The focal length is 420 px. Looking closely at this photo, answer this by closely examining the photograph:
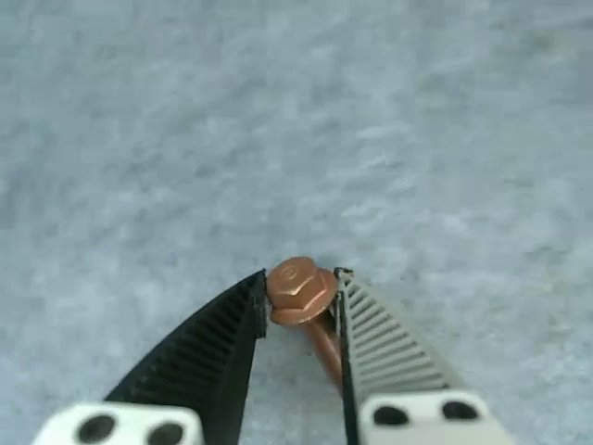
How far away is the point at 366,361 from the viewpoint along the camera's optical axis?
9.0 centimetres

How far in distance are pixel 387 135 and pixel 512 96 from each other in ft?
0.101

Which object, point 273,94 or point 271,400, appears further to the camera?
point 271,400

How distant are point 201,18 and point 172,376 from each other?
7.9 centimetres

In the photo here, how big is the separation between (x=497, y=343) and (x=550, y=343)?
0.058ft

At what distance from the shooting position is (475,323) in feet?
0.451

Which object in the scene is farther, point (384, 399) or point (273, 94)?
point (273, 94)

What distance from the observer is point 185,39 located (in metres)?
0.098

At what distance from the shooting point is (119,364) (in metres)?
0.152

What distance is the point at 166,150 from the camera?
111 millimetres

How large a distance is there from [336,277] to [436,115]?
0.164 ft

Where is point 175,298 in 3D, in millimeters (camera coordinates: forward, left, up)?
(136, 39, -25)

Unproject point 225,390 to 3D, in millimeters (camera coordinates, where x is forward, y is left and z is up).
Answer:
(86, 15, -35)

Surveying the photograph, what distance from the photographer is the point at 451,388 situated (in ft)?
0.270

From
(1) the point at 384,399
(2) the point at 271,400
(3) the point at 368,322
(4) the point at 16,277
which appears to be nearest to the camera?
(1) the point at 384,399

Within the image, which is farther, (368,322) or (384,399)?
(368,322)

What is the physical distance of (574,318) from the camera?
5.33 inches

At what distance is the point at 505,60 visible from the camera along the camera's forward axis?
0.322 feet

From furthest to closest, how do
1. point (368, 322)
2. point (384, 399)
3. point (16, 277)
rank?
1. point (16, 277)
2. point (368, 322)
3. point (384, 399)

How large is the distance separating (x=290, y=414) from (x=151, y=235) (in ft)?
0.293

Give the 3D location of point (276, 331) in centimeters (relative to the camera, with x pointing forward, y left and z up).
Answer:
(14.1, 0.7, -3.7)

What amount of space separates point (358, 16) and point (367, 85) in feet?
0.050

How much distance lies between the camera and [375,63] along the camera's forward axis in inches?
3.90
